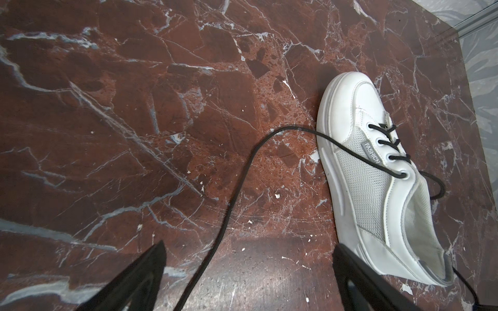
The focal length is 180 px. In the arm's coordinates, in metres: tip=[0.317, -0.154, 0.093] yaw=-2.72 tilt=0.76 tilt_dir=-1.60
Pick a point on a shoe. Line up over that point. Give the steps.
Shoe: at (372, 188)
Where the gripper would land: (212, 227)
Gap right in the picture ~ 0.161 m
Gap up in the picture ~ 0.035 m
Picture right, in the arm's axes = (cos(yaw), sin(yaw)) = (cos(-2.72), sin(-2.72)) = (-0.912, -0.409)
Picture up, in the arm's axes = (-sin(yaw), cos(yaw)) = (0.409, -0.912)
Move = gap right * picture right + gap up * picture up = 0.161 * (-0.912, -0.409) + 0.035 * (0.409, -0.912) = (-0.133, -0.098) m
Target = tip + move = (0.317, -0.154) + (-0.133, -0.098) = (0.184, -0.252) m
Distance to move = sqrt((-0.133)**2 + (-0.098)**2) = 0.165 m
Lined up before moving (within 0.02 m)? 0.165 >= 0.02, so no
